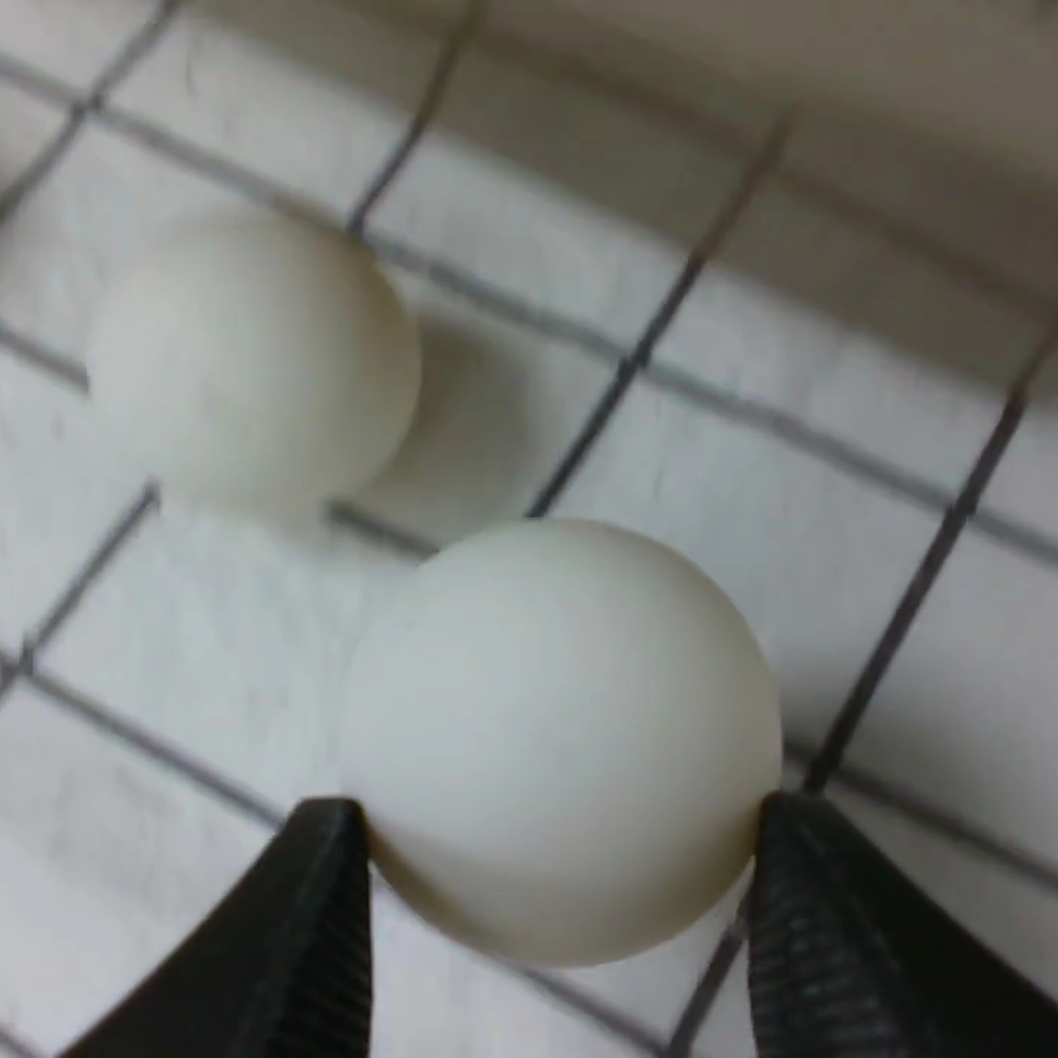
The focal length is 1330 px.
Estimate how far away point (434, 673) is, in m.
0.111
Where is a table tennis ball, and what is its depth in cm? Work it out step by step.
Pixel: (562, 714)
Edge pixels: (562, 522), (562, 964)
Size in the image = 964 - 522 = 442 px
Physical size ~ 3.8 cm
Depth = focal length * physical size / size in the image = 1330 * 3.8 / 442 = 11.4 cm
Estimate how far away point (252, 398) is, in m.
0.152
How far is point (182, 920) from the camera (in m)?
0.160
